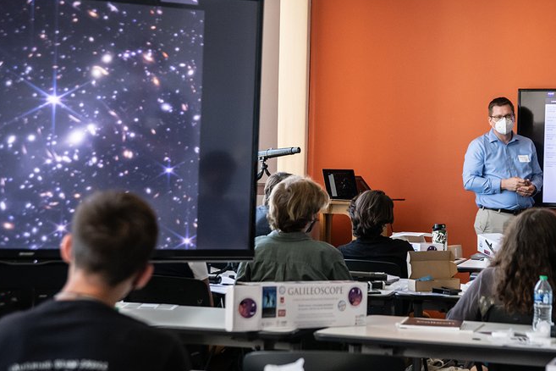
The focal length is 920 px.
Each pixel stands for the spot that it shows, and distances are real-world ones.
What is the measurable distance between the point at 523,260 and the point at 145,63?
155cm

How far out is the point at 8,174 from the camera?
3.09 m

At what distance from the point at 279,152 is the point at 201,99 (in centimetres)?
278

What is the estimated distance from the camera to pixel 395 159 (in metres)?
8.85

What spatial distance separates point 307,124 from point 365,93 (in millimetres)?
647

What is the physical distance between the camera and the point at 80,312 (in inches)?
73.5

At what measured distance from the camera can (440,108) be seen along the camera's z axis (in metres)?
8.68

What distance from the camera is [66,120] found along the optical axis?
3.11 m

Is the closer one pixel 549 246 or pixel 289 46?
pixel 549 246

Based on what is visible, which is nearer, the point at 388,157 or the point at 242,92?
the point at 242,92

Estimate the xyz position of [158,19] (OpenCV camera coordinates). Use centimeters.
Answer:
(-41, -57, 320)

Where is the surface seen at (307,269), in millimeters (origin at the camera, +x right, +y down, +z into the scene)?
(131, 373, 4063)

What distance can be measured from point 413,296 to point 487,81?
14.6 ft

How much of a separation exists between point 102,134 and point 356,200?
2469 mm

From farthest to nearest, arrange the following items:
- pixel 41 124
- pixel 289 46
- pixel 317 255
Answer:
pixel 289 46 → pixel 317 255 → pixel 41 124

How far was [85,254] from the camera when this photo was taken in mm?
1919

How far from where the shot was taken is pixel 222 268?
5.78m

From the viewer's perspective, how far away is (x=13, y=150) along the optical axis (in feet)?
10.1

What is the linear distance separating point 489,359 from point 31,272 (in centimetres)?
159

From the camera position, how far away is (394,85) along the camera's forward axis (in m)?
8.84

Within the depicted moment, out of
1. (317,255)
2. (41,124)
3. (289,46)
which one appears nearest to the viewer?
(41,124)

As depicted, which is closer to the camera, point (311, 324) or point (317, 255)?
point (311, 324)

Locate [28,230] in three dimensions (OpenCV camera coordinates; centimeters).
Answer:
(-83, 15, 311)
